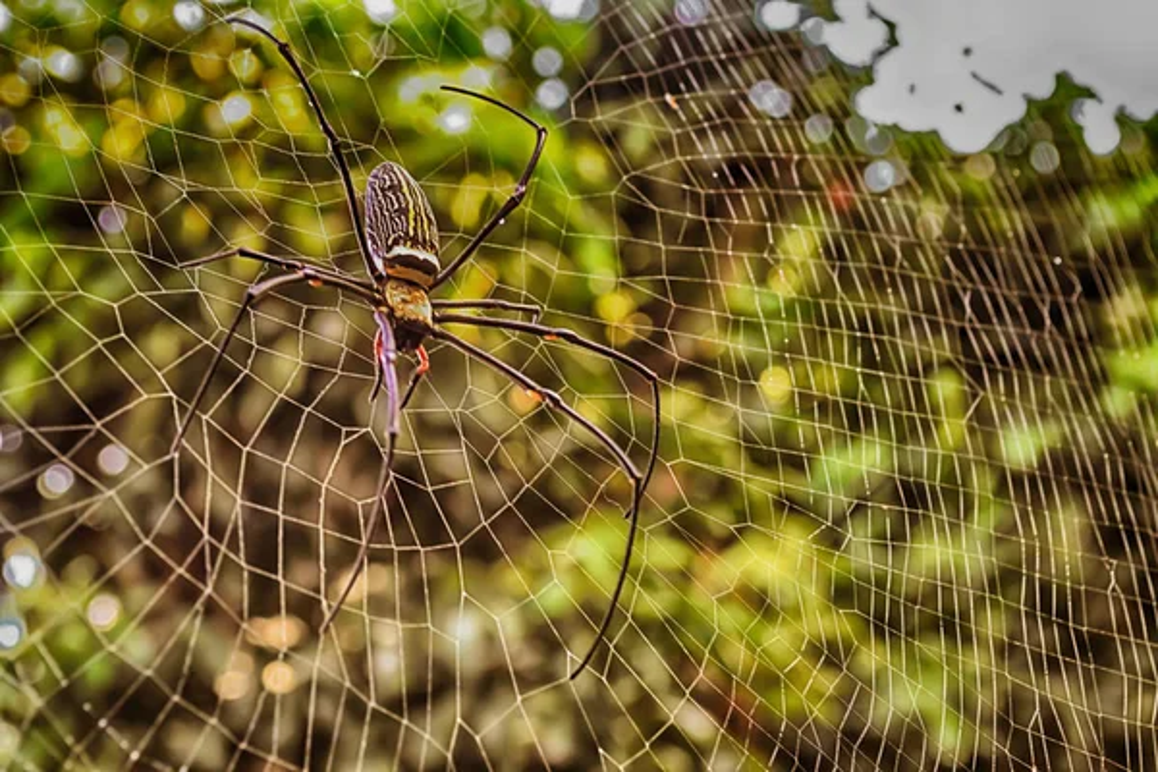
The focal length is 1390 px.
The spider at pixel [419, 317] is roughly 9.7 cm across.
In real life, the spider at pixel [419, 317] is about 14.0 cm long.
